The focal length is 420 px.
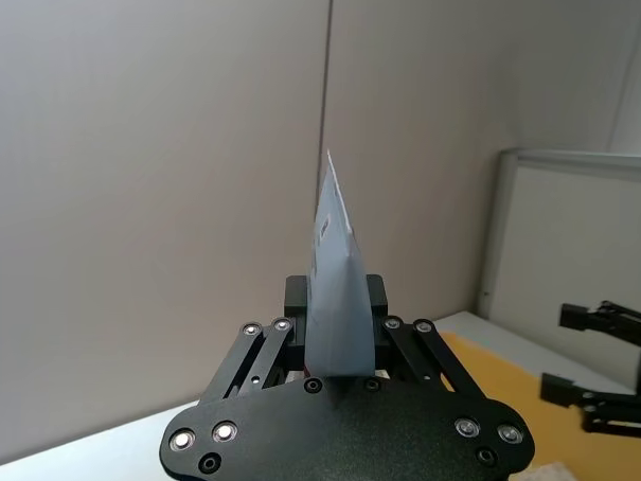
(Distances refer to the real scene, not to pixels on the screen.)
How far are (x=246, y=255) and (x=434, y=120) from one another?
0.419 meters

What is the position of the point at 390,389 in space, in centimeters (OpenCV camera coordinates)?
(2.1, 4.4, 12.4)

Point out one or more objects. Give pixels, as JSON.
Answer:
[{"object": "tube", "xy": [336, 261]}]

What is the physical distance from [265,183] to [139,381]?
299mm

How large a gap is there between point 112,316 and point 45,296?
0.245 feet

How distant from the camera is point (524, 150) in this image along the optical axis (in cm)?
87.8

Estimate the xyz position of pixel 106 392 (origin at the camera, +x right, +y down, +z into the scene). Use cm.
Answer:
(-25.4, 18.1, 49.0)

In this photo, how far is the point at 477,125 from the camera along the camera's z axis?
0.819 metres

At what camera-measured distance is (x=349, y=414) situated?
115 mm

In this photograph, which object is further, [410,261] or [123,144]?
[410,261]

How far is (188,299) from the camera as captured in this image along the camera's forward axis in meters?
0.535

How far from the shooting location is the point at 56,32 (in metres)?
0.372

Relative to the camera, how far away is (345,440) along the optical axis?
0.108 meters

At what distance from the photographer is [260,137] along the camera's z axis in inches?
21.20

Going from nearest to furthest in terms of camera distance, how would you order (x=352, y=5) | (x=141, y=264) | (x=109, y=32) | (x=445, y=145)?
(x=109, y=32) < (x=141, y=264) < (x=352, y=5) < (x=445, y=145)

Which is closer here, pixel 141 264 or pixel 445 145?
pixel 141 264

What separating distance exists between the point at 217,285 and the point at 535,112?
31.62 inches

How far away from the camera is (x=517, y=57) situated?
2.720 feet
